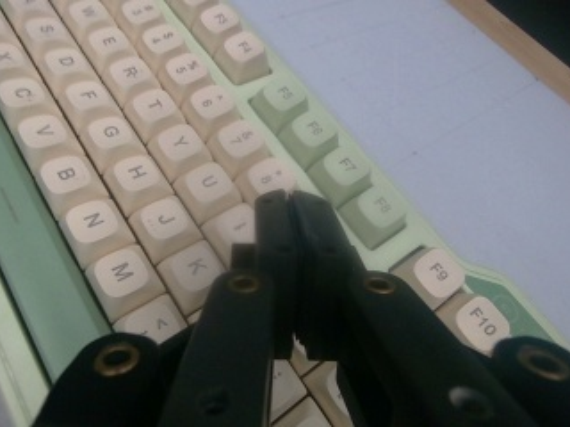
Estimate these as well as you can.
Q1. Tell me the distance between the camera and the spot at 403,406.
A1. 0.053 m

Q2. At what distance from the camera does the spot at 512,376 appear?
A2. 0.058 m

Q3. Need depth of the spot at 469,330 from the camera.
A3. 0.122 m

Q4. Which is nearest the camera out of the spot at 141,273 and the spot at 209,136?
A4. The spot at 141,273

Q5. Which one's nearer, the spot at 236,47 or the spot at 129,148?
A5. The spot at 129,148

